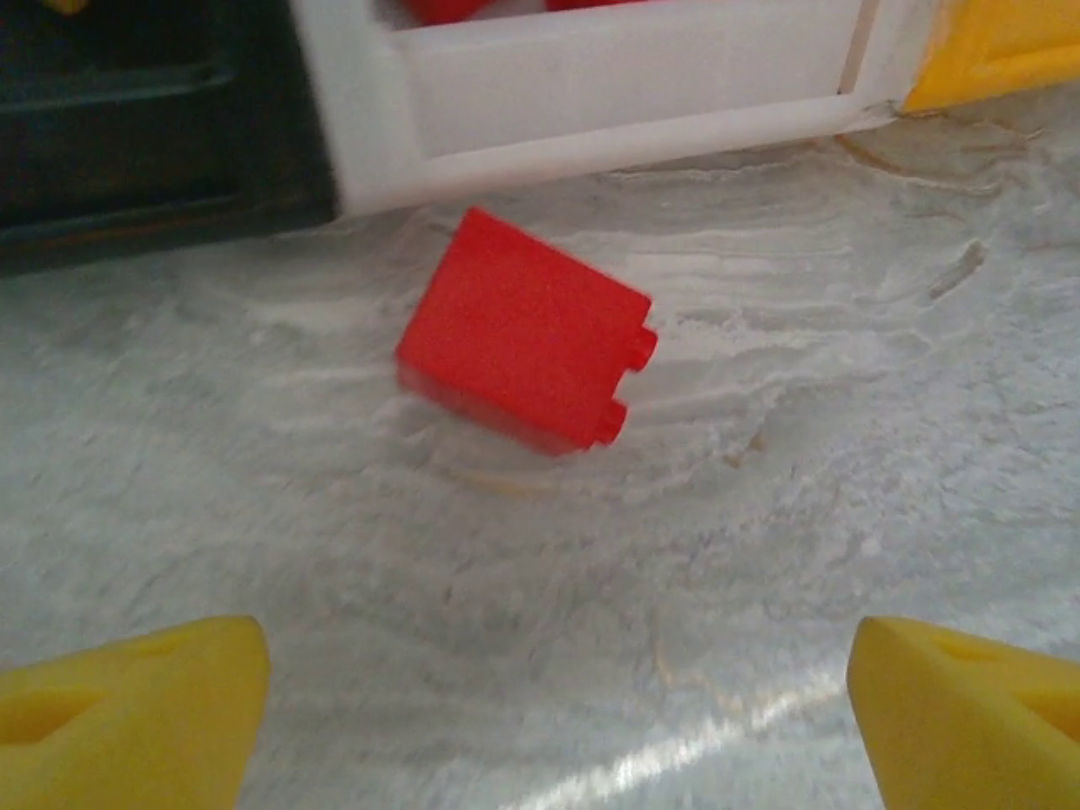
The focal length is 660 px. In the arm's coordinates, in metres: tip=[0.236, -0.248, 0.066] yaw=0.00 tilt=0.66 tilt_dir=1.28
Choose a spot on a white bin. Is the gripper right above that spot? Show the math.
White bin: pixel (625, 76)
Spot straight below the gripper: (507, 611)
Gap right in the picture ≈ 0.015 m
Gap up in the picture ≈ 0.097 m
Picture right, in the arm's axes = (cos(yaw), sin(yaw)) = (cos(0.00), sin(0.00)) = (1.000, 0.000)
Picture up, in the arm's axes = (-sin(yaw), cos(yaw)) = (0.000, 1.000)
Move = gap right · picture right + gap up · picture up = 0.015 · (1.000, 0.000) + 0.097 · (0.000, 1.000) = (0.015, 0.097) m
Goal = tip + move = (0.236, -0.248) + (0.015, 0.097) = (0.251, -0.151) m
Length of the move = √(0.015² + 0.097²) = 0.098 m
Lined up (within 0.02 m)? 0.098 ≥ 0.02, so no
